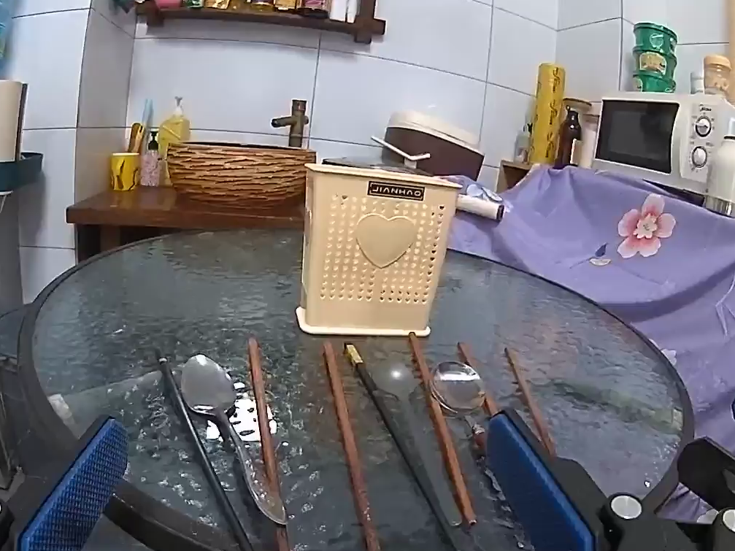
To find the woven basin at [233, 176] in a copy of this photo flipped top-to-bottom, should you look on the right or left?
Left
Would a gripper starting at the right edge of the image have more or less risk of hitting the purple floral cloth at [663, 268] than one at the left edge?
More
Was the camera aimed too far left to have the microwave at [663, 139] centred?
Yes
